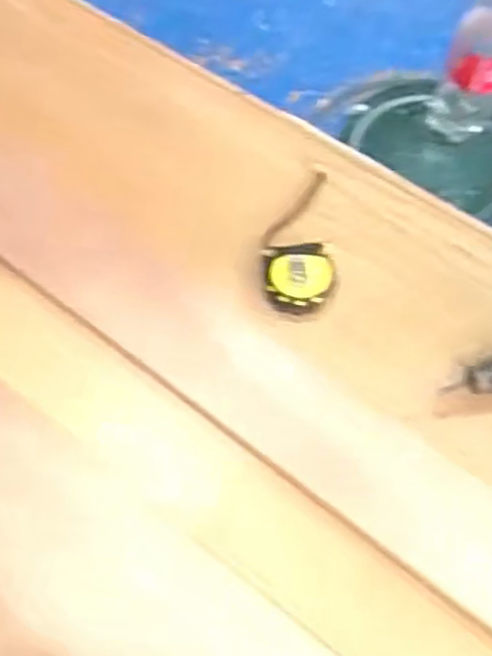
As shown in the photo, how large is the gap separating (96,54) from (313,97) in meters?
0.866

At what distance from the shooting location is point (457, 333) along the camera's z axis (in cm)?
73.0

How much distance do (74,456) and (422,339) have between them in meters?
0.361

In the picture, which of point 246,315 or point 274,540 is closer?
point 274,540

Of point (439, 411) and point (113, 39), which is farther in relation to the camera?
point (113, 39)

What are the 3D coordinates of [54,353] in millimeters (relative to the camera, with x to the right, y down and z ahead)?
(-193, 26, 699)

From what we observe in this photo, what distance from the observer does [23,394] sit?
2.241ft

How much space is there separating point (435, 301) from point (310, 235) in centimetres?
14.5

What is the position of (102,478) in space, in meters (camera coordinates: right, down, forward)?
(-0.135, 0.141, 0.654)

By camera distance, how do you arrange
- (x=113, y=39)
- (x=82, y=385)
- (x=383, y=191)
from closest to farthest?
1. (x=82, y=385)
2. (x=383, y=191)
3. (x=113, y=39)

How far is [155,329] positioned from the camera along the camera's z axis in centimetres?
71.3

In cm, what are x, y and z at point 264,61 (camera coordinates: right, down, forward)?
(4.2, -65.1, 176.1)

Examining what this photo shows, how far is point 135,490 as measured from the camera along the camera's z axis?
2.135ft

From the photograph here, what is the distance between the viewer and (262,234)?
751mm

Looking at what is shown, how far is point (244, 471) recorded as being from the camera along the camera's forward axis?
2.170 feet

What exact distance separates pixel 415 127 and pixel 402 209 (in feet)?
1.726

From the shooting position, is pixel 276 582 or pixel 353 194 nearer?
pixel 276 582

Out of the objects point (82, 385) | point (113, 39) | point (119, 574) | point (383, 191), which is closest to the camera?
point (119, 574)

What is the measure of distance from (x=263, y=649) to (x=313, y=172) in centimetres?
48.6

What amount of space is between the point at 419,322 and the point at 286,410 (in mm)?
169

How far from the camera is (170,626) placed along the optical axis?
601 millimetres

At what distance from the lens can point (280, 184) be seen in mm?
780

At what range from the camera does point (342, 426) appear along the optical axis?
673 mm
